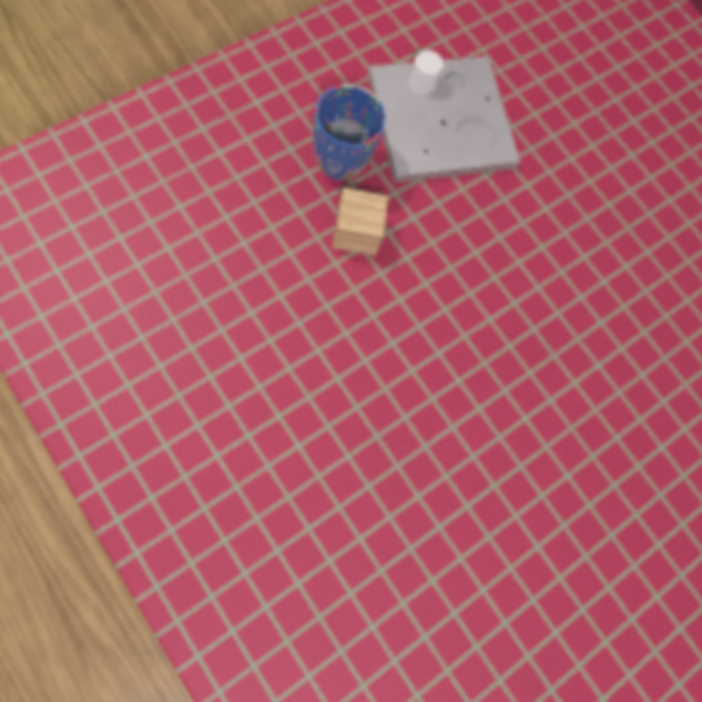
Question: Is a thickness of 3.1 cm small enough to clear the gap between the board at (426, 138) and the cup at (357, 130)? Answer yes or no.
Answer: no

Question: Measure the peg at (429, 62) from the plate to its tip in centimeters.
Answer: roughly 2.7 cm

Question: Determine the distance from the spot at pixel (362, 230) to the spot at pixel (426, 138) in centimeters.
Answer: roughly 11.7 cm

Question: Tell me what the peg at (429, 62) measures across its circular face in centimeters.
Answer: roughly 2.3 cm

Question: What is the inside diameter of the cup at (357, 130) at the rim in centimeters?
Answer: roughly 5.0 cm

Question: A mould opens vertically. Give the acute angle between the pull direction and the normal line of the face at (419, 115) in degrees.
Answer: roughly 0°

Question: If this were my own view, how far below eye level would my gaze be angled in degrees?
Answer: roughly 71°

